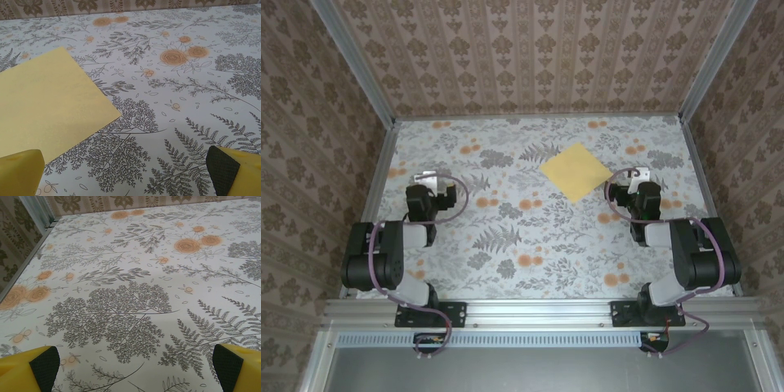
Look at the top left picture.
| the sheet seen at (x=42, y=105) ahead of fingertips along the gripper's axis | 12.2 centimeters. |
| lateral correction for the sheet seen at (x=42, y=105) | 10.8 centimeters to the left. |
